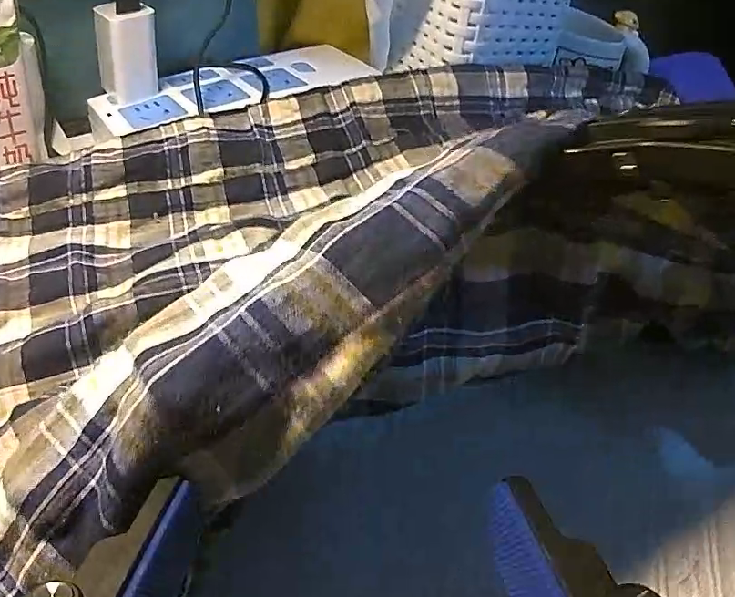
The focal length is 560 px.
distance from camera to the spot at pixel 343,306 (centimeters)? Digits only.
12.3

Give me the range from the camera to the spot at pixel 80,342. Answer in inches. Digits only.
7.4

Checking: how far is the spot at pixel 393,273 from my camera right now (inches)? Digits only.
5.0

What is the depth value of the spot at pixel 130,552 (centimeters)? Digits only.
8.1

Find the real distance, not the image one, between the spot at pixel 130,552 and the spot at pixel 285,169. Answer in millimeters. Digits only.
218

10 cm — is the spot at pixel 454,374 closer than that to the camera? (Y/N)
N

